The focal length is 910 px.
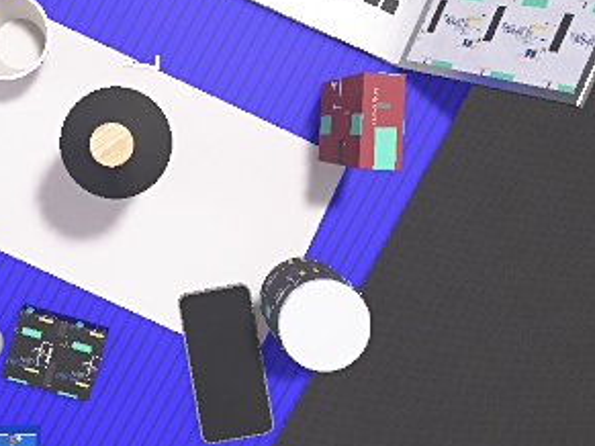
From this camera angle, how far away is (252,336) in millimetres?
954

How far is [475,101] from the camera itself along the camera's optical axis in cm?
182.2

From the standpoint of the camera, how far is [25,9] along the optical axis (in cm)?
84.4

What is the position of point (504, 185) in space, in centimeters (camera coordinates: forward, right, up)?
(184.8, 39.8, 7.7)

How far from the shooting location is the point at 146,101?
684 mm

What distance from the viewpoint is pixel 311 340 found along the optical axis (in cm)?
83.4

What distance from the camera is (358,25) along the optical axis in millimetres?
936

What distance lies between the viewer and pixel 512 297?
6.147 ft

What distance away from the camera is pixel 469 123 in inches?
71.82

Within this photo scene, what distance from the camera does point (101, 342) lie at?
910 millimetres
